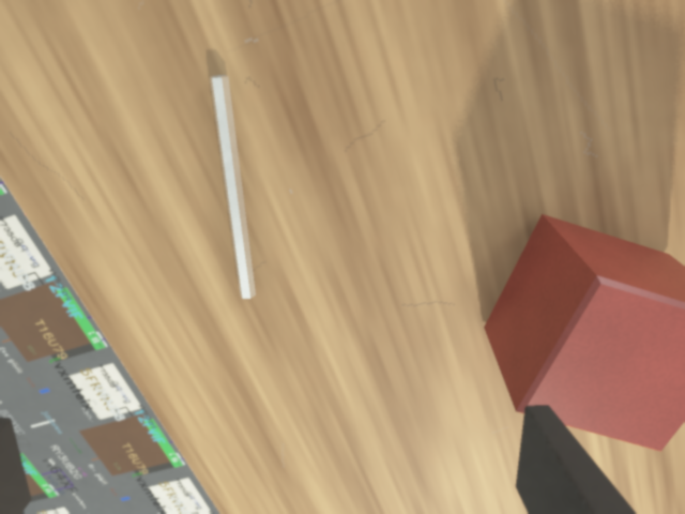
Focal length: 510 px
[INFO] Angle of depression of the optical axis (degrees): 65
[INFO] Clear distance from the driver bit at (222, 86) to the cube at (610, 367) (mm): 61
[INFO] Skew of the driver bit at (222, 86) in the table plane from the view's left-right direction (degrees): 88
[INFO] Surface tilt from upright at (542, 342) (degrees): 0
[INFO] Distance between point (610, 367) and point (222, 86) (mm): 99
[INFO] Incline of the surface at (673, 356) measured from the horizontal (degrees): 0
